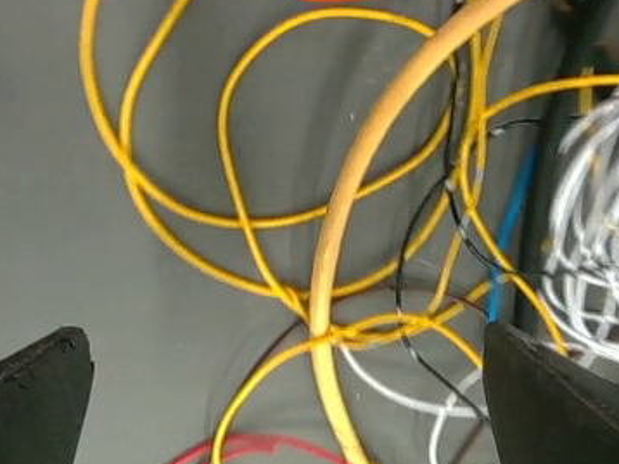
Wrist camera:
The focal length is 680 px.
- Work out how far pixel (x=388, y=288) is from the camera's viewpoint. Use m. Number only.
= 0.197
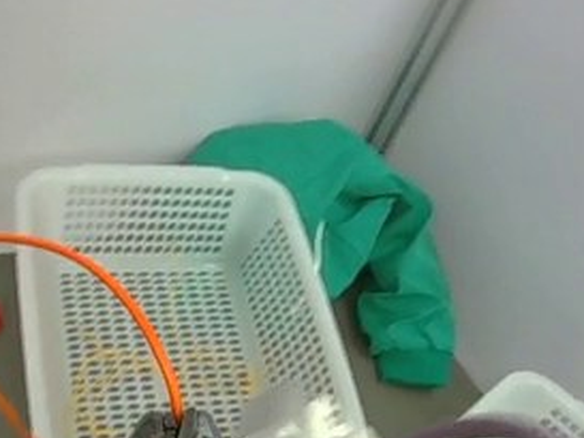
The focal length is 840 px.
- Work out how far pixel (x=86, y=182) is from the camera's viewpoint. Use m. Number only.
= 0.779
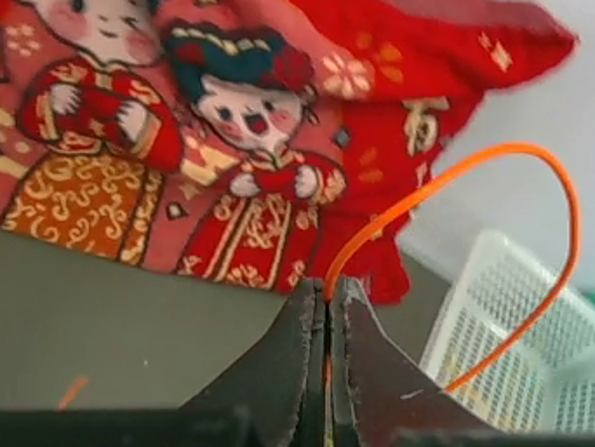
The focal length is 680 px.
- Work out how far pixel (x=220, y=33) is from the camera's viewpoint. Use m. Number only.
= 0.559
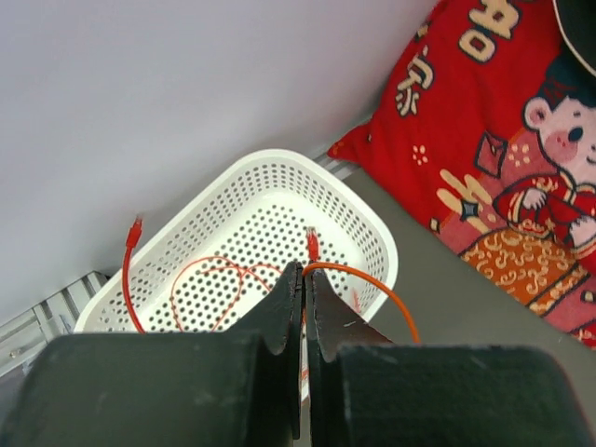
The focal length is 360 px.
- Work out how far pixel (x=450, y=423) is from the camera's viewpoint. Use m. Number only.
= 0.029
